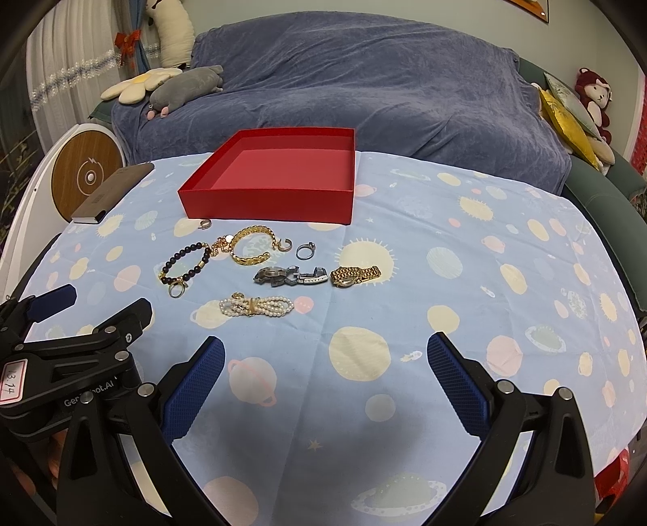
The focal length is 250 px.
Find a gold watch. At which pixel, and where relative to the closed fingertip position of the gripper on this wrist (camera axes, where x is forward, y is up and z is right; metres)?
(354, 275), offset (0.122, 0.024, 0.030)

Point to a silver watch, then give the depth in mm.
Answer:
(288, 276), 257 mm

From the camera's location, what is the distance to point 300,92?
0.88 meters

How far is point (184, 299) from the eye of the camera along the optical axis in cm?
23.6

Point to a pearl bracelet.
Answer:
[255,305]

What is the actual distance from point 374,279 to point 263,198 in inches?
6.39

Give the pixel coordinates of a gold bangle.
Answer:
(250, 244)

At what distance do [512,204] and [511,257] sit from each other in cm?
15.9

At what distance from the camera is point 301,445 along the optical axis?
14.9 centimetres

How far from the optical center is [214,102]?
86.0 cm

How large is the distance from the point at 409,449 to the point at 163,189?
535 millimetres

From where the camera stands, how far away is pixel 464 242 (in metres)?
0.29

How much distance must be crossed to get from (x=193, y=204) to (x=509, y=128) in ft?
3.81

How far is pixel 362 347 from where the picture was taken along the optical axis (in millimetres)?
204

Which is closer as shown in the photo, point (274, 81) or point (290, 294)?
point (290, 294)

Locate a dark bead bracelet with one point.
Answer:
[183,263]

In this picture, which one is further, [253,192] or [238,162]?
[238,162]

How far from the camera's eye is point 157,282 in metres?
0.25

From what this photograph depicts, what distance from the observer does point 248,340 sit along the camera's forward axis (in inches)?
8.20

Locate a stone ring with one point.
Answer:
(305,250)

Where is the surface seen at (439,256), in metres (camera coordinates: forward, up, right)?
(0.275, 0.007, 0.138)

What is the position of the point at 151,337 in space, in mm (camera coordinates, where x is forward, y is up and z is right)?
(203, -76, -177)

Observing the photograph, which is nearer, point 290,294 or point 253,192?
point 290,294
